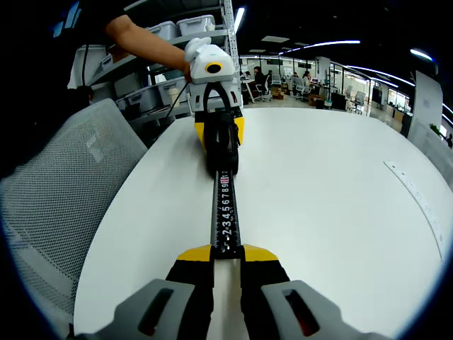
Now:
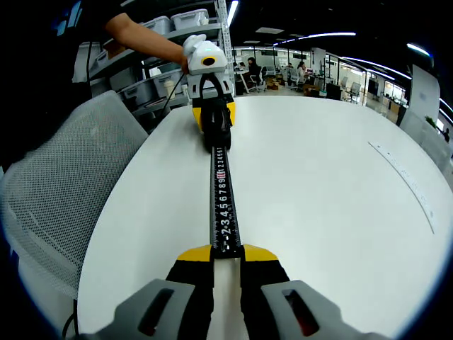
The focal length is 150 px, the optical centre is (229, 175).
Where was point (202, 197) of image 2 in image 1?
[204, 232]
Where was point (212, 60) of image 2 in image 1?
[218, 67]
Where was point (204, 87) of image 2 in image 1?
[210, 96]
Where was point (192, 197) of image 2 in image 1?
[193, 231]
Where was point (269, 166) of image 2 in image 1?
[281, 194]
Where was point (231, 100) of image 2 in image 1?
[240, 115]
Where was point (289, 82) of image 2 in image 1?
[294, 92]
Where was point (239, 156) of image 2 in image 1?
[247, 180]
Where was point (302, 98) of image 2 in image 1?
[311, 110]
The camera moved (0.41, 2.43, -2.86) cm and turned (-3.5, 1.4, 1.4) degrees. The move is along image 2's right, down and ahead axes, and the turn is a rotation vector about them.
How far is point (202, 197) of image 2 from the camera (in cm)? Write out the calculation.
In image 1: (204, 232)
Lens distortion: small
Corrected for the turn = (204, 232) rotated by (3.5, -1.4, -1.4) degrees = (202, 223)
Parallax in y = 223 - 197 = 26 px
Pixels from centre = 223 - 175 = 48 px
Depth = (focal length * move down - pixels from centre * move ahead) / parallax = (150 * 2.43 - 48 * (-2.86)) / 26 = (364.5 - (-137.28)) / 26 = 501.78 / 26 = 19.3 cm
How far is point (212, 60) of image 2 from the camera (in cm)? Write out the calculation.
In image 1: (218, 67)
Lens distortion: too large to triangulate
Depth ~ 21.3 cm
